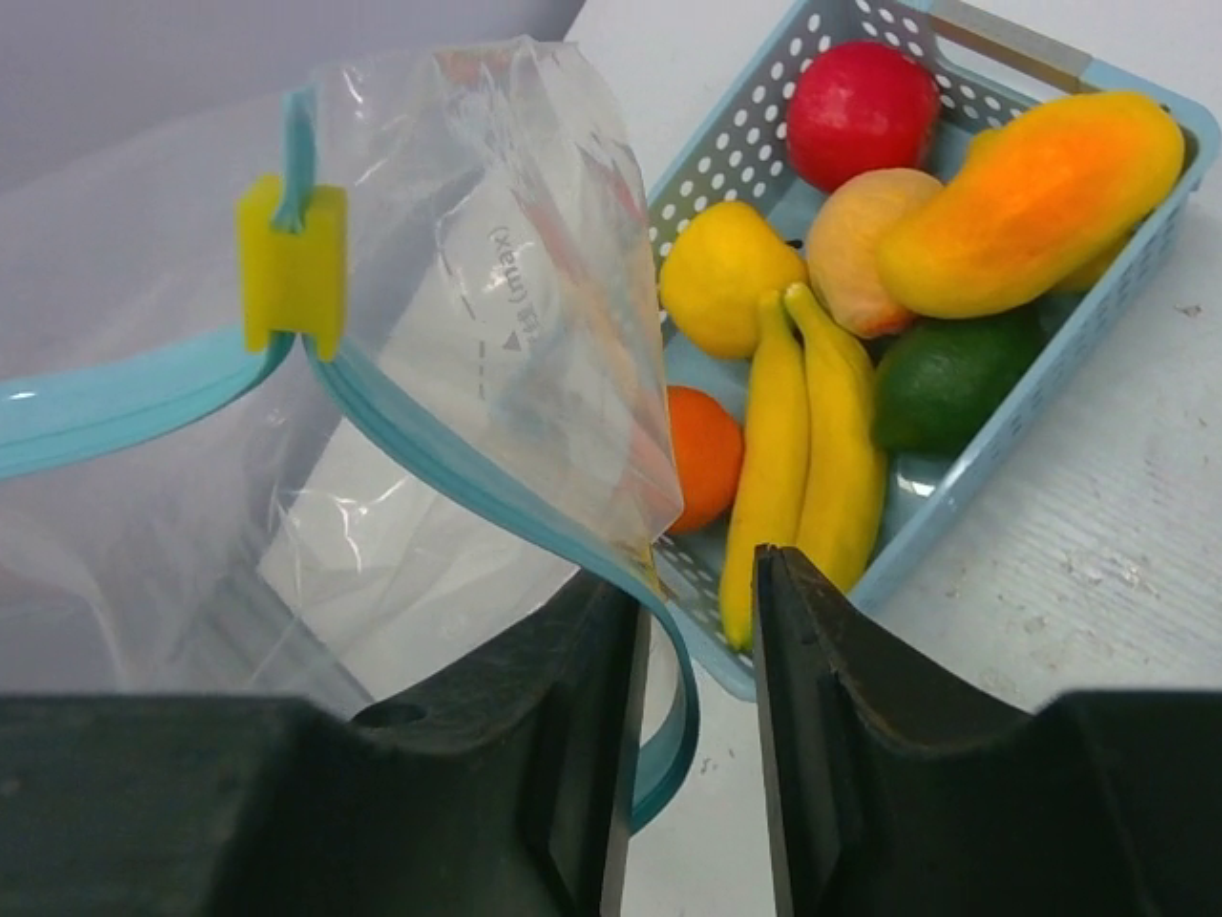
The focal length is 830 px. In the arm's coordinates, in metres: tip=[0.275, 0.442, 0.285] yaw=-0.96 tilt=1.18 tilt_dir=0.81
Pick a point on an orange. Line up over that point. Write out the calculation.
Orange: pixel (707, 434)
Spot straight below the gripper: (954, 634)
Error right in the picture ≈ -0.102 m
Error up in the picture ≈ 0.095 m
Picture right, in the arm's axes = (cos(yaw), sin(yaw)) = (cos(-0.96), sin(-0.96)) = (0.574, -0.819)
Picture up, in the arm's axes = (-sin(yaw), cos(yaw)) = (0.819, 0.574)
Move = error right × picture right + error up × picture up = -0.102 × (0.574, -0.819) + 0.095 × (0.819, 0.574) = (0.019, 0.138) m
New position = tip + move = (0.275, 0.442) + (0.019, 0.138) = (0.294, 0.580) m
Distance to move = √(0.019² + 0.138²) = 0.139 m
Lined up before the move (within 0.02 m)? 0.139 ≥ 0.02, so no
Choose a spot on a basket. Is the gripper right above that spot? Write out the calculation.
Basket: pixel (730, 167)
Spot straight below the gripper: (954, 634)
Error right in the picture ≈ -0.089 m
Error up in the picture ≈ 0.239 m
Picture right, in the arm's axes = (cos(yaw), sin(yaw)) = (cos(-0.96), sin(-0.96)) = (0.574, -0.819)
Picture up, in the arm's axes = (-sin(yaw), cos(yaw)) = (0.819, 0.574)
Move = error right × picture right + error up × picture up = -0.089 × (0.574, -0.819) + 0.239 × (0.819, 0.574) = (0.145, 0.210) m
New position = tip + move = (0.275, 0.442) + (0.145, 0.210) = (0.420, 0.652) m
Distance to move = √(0.145² + 0.210²) = 0.255 m
Lined up (within 0.02 m)? 0.255 ≥ 0.02, so no
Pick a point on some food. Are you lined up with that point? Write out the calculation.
Food: pixel (881, 195)
Spot straight below the gripper: (954, 634)
Error right in the picture ≈ -0.006 m
Error up in the picture ≈ 0.190 m
Picture right, in the arm's axes = (cos(yaw), sin(yaw)) = (cos(-0.96), sin(-0.96)) = (0.574, -0.819)
Picture up, in the arm's axes = (-sin(yaw), cos(yaw)) = (0.819, 0.574)
Move = error right × picture right + error up × picture up = -0.006 × (0.574, -0.819) + 0.190 × (0.819, 0.574) = (0.152, 0.114) m
New position = tip + move = (0.275, 0.442) + (0.152, 0.114) = (0.427, 0.556) m
Distance to move = √(0.152² + 0.114²) = 0.190 m
Lined up (within 0.02 m)? 0.190 ≥ 0.02, so no
